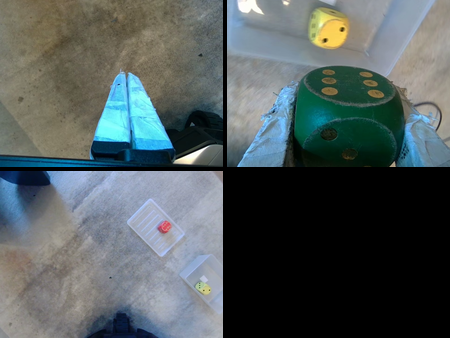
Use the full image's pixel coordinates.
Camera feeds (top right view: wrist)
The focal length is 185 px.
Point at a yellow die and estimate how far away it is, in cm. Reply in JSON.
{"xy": [328, 27], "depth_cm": 27.1}
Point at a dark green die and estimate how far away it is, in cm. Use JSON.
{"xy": [348, 123], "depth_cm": 7.8}
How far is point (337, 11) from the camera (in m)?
0.29
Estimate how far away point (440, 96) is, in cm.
60.4
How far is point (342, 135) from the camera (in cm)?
8.0
